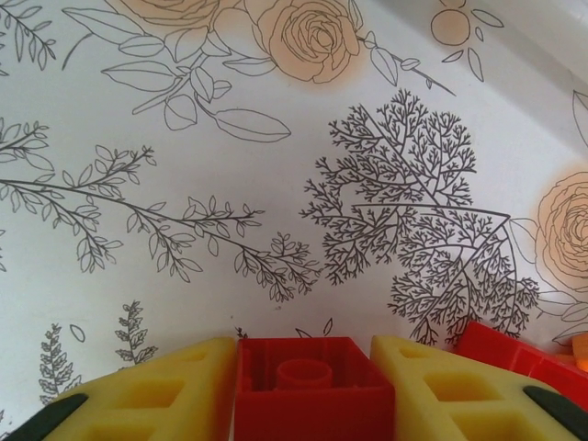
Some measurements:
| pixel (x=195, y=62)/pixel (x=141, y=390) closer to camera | pixel (x=141, y=390) |
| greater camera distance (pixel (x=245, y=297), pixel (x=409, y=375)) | pixel (x=245, y=297) |
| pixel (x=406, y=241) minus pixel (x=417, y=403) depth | 1.7 inches |
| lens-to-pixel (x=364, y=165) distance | 4.0 inches |
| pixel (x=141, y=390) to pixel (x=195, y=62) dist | 3.1 inches |
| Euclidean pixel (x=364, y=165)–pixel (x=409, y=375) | 2.2 inches |
